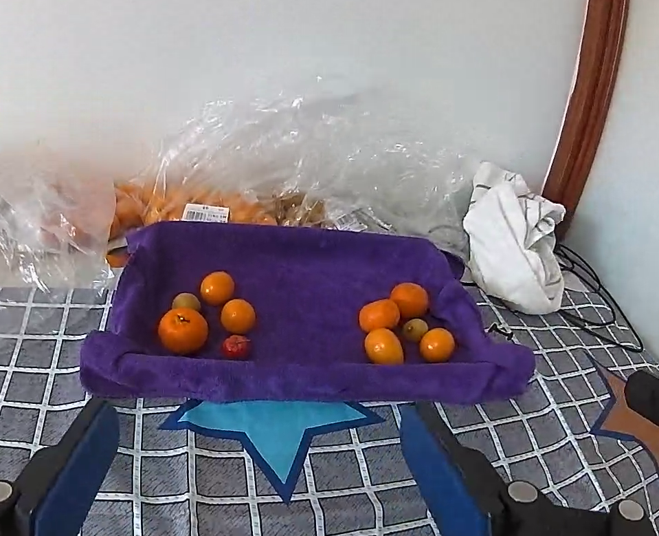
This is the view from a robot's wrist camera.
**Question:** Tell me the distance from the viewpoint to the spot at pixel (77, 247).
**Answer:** 38.1 cm

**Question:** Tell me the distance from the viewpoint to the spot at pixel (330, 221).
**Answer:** 51.9 cm

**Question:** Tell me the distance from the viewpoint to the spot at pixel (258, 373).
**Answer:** 31.4 cm

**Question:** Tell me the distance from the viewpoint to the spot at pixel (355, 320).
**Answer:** 42.1 cm

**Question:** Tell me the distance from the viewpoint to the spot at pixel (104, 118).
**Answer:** 48.2 cm

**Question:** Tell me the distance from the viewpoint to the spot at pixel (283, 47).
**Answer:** 50.0 cm

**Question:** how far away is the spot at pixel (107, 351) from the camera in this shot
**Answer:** 28.3 cm

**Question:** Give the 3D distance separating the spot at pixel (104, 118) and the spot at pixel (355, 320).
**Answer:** 41.5 cm

